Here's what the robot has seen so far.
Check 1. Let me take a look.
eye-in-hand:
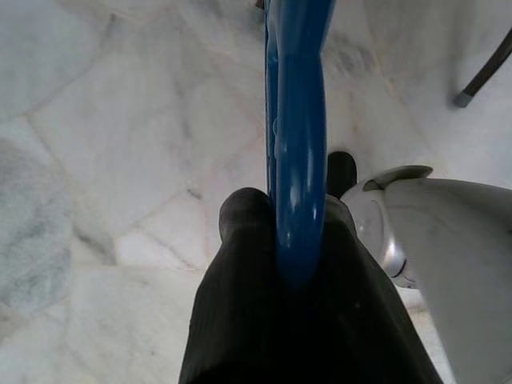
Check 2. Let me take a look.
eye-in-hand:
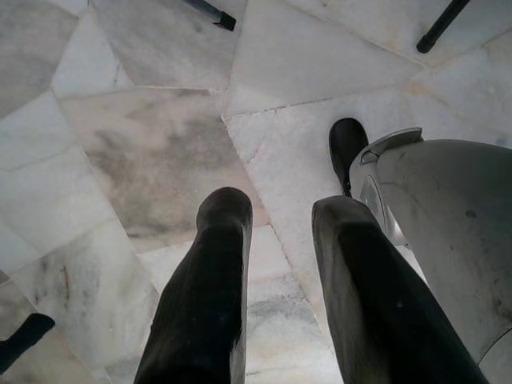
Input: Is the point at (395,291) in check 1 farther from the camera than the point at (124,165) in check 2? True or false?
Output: False.
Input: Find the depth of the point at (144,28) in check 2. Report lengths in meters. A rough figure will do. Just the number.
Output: 0.62
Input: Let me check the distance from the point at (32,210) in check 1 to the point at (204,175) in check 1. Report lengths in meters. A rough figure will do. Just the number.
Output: 0.38
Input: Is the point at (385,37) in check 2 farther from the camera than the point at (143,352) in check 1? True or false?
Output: False.
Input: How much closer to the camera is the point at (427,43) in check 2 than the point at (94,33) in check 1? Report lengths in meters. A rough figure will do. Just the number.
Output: 0.09
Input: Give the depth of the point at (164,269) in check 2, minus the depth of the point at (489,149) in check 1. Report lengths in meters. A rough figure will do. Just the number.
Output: 0.11
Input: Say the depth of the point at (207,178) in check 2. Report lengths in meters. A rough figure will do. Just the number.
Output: 0.66
